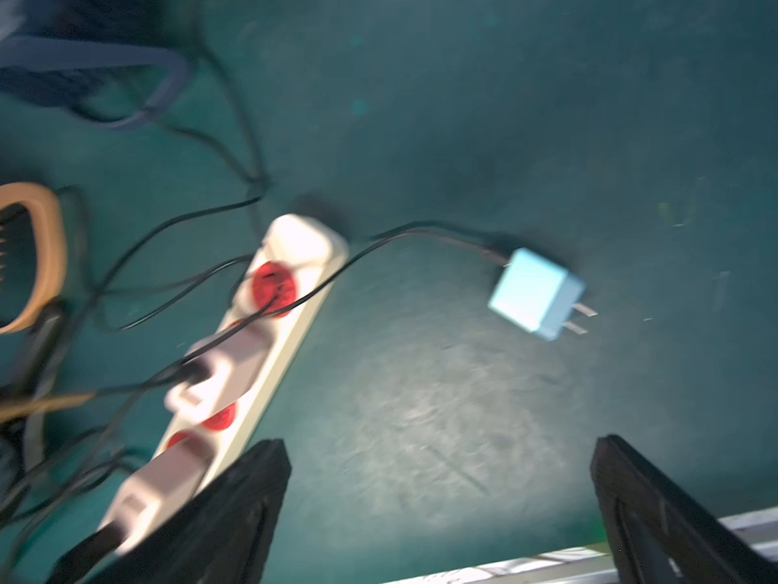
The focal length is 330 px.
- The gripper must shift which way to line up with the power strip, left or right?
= left
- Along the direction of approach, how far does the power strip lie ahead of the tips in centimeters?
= 15
